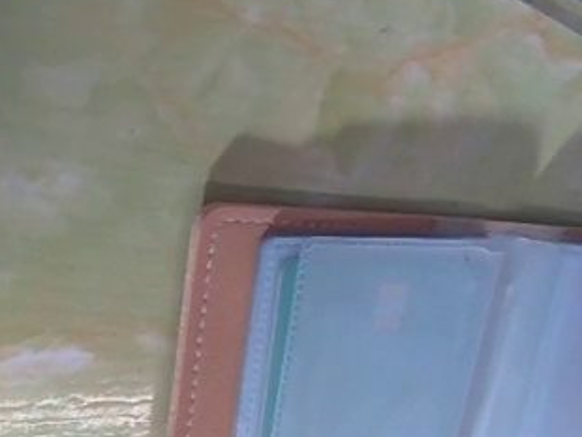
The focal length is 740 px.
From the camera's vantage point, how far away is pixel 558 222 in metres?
0.19

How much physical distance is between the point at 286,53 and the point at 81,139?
4.2cm

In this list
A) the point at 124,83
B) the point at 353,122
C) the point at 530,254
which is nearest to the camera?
the point at 124,83

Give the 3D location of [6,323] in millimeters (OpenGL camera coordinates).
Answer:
(-49, -18, -124)

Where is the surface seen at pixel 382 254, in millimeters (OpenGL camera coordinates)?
(18, -8, -152)

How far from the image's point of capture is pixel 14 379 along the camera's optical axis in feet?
0.42

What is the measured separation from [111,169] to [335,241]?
0.04 metres

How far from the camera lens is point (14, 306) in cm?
12.4

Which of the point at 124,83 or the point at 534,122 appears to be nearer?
the point at 124,83

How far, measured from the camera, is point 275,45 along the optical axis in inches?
5.52

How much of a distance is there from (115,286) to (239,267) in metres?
0.02

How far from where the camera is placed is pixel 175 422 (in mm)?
141

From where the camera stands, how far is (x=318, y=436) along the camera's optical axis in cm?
15.3

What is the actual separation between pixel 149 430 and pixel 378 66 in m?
0.09

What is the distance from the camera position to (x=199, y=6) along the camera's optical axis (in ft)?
0.43

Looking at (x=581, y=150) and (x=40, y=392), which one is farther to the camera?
(x=581, y=150)

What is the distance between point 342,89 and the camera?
0.15m

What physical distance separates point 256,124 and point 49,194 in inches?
1.61

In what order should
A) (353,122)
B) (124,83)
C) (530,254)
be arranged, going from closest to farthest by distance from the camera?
(124,83) < (353,122) < (530,254)

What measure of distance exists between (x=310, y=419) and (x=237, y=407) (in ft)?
0.06

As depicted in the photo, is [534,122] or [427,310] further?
[534,122]

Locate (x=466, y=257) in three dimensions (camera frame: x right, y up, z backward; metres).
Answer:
(0.038, -0.009, -0.163)

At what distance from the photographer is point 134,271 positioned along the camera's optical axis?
13.5 centimetres
